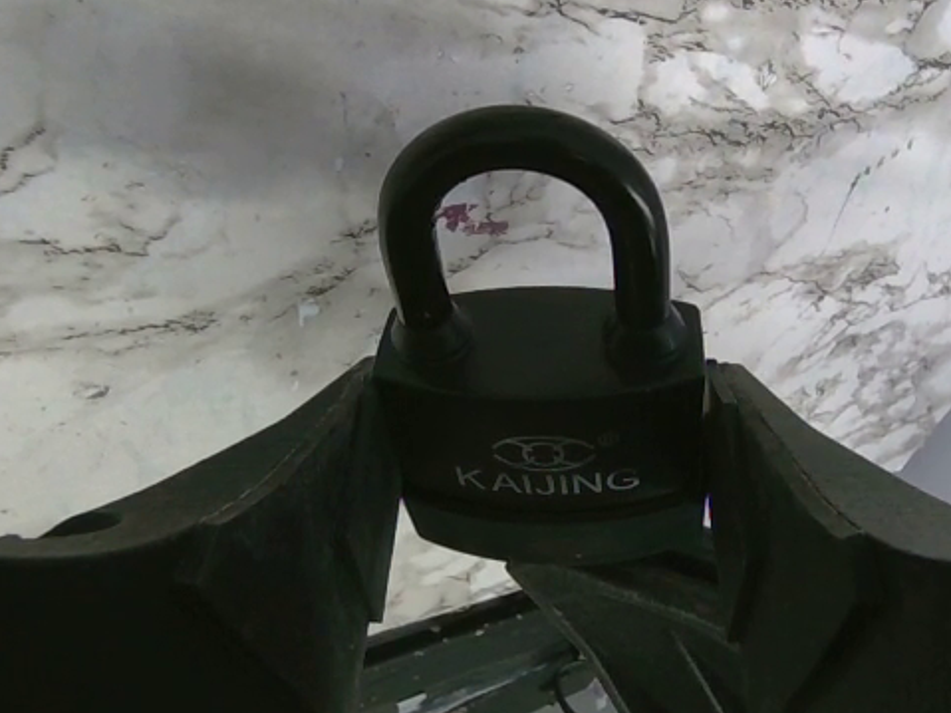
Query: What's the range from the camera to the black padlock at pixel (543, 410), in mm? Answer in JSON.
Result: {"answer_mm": 118}
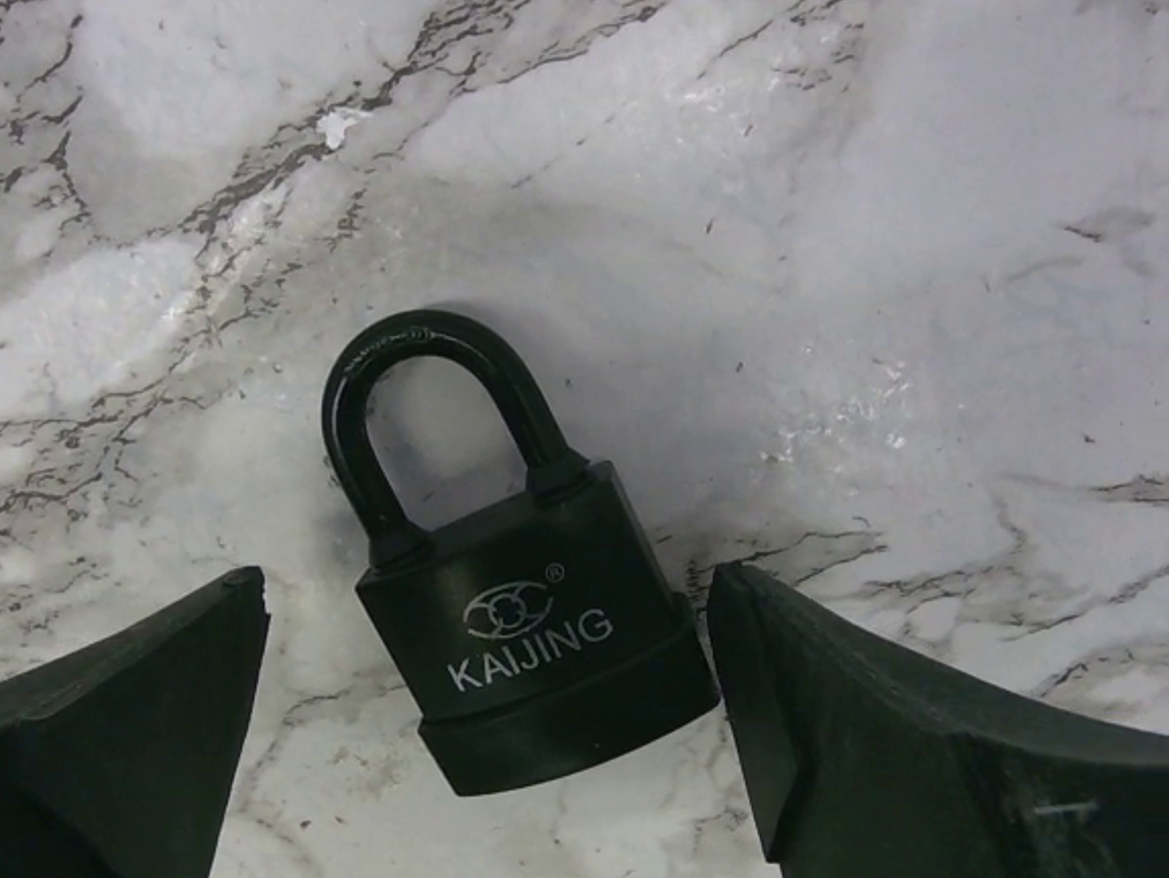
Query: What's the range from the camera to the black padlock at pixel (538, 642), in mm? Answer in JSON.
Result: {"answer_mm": 145}
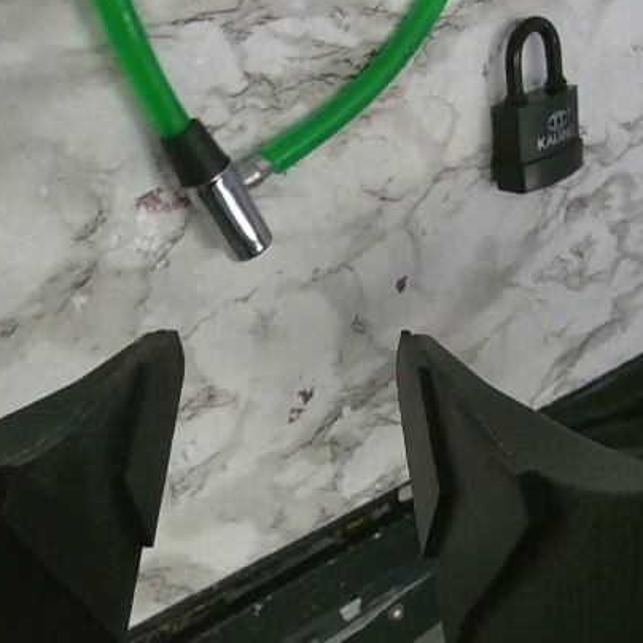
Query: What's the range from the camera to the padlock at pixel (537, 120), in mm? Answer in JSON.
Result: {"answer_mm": 331}
